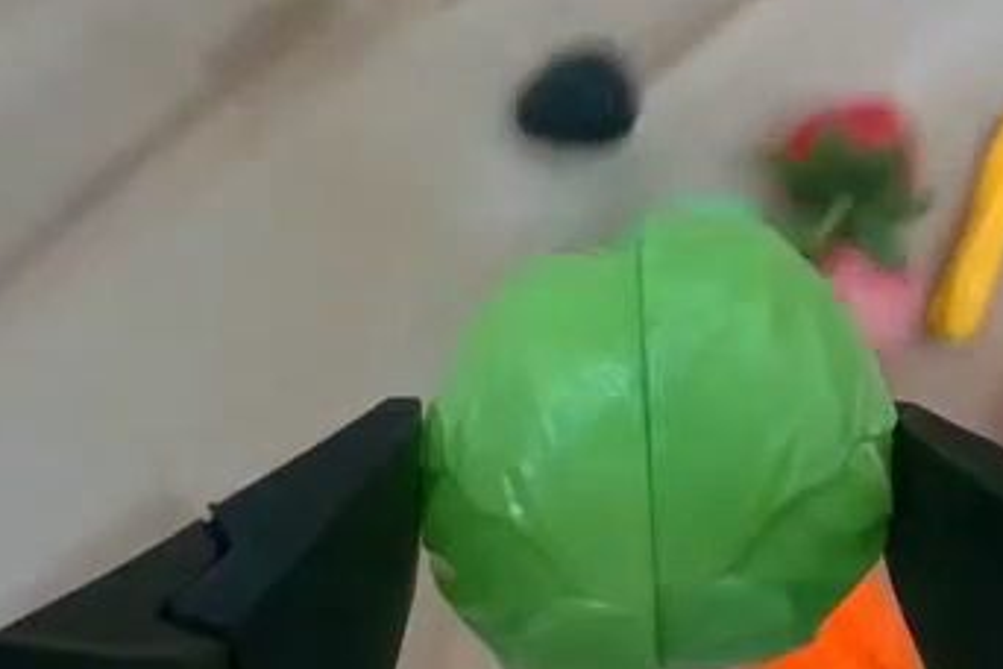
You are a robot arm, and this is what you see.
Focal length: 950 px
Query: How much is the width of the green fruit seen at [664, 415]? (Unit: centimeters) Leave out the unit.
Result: 4.9
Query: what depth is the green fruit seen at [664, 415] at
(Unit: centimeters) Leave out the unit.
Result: 8.9
